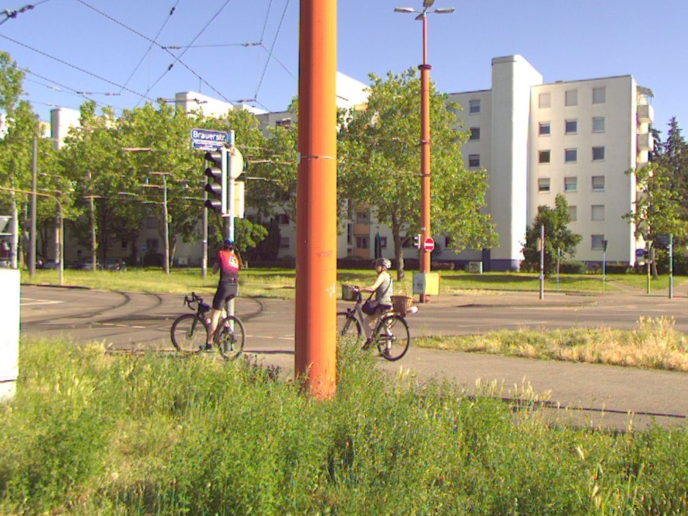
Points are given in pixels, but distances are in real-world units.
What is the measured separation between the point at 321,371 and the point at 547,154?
69149mm

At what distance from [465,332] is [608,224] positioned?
60.2 meters

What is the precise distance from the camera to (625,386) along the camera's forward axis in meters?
8.76

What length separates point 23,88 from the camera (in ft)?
155

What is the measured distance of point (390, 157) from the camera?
51119 mm

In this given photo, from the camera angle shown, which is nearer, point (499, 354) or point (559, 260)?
point (499, 354)

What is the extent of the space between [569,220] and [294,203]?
2670 inches

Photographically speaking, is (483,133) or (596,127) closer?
(596,127)

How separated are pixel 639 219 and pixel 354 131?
81.5ft

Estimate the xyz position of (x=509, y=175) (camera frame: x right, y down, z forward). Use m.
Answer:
(16.17, -7.80, 70.16)

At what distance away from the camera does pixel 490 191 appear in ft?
233

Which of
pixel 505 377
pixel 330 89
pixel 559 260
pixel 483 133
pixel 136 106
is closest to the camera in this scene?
pixel 330 89

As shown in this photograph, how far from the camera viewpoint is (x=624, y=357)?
1127 centimetres

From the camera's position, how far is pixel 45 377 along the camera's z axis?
7.86m

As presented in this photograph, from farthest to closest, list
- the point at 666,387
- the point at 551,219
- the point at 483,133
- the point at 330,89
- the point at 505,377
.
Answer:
the point at 483,133 > the point at 551,219 > the point at 505,377 > the point at 666,387 > the point at 330,89

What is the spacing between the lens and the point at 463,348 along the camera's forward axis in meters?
12.4

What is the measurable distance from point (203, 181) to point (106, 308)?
44.1ft

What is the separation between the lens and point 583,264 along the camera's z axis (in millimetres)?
66135

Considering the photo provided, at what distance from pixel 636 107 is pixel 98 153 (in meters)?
51.1

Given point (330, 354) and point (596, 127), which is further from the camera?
point (596, 127)

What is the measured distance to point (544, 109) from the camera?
2862 inches

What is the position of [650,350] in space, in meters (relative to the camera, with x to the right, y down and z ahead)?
(4.81, 1.39, 11.30)

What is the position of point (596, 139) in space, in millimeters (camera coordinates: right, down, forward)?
(24724, -11141, 70239)
